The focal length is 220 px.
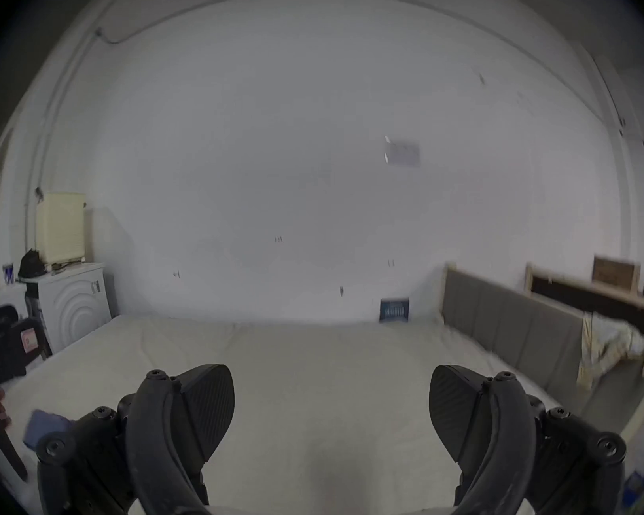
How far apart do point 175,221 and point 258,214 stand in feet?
1.723

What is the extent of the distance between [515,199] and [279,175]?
5.257 feet

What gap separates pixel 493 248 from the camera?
1.209 meters

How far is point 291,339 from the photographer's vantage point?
98.1 centimetres

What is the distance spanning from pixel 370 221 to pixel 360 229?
0.067m

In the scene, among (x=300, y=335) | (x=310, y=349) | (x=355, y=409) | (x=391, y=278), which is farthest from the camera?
(x=391, y=278)

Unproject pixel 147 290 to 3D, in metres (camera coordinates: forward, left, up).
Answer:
(1.173, 1.143, -0.203)

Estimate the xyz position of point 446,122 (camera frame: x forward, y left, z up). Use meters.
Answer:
(1.115, -0.773, 0.870)

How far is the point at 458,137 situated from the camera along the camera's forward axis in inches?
44.40

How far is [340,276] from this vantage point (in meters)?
1.197

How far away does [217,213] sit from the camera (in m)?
1.141

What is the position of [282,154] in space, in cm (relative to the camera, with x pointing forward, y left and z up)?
(111.9, 21.6, 55.6)

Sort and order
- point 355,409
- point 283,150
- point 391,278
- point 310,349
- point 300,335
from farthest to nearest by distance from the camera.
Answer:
point 391,278, point 283,150, point 300,335, point 310,349, point 355,409

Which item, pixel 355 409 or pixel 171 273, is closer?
pixel 355 409

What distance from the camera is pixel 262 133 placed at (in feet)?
3.613

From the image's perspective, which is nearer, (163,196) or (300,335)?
(300,335)

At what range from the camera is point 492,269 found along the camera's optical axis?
4.018 ft

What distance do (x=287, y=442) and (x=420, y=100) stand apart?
1.733 meters

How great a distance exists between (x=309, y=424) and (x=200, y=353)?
0.560 m

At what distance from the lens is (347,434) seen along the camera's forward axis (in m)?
0.443

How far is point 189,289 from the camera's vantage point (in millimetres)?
1178

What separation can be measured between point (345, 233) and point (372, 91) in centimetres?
88.5

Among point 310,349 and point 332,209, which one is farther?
point 332,209
